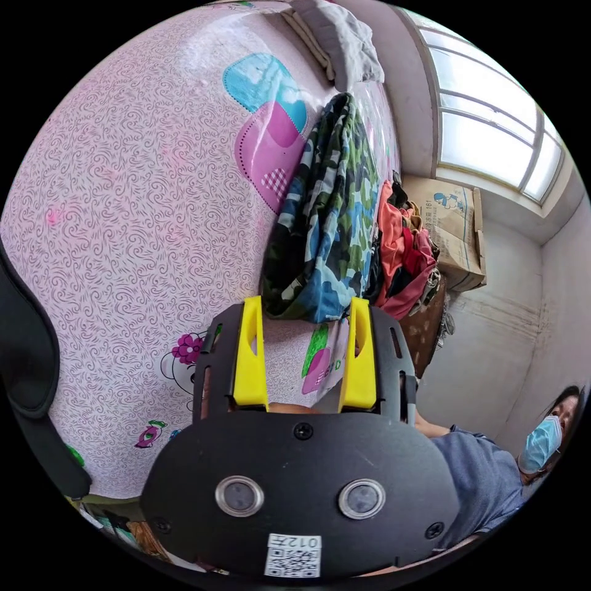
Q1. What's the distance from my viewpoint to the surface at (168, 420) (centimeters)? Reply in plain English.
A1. In camera coordinates, the surface at (168, 420) has a depth of 12.6 cm.

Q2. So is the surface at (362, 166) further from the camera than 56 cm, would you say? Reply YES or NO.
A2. NO

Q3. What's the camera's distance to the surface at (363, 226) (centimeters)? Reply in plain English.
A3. Measured from the camera, the surface at (363, 226) is 36.6 cm away.

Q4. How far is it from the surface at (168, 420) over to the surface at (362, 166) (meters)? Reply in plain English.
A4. The surface at (362, 166) lies at a distance from the surface at (168, 420) of about 0.515 m.

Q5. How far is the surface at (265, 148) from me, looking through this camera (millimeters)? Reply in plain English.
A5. The surface at (265, 148) sits 143 mm from the camera.

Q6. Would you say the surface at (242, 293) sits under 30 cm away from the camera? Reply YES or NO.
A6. YES

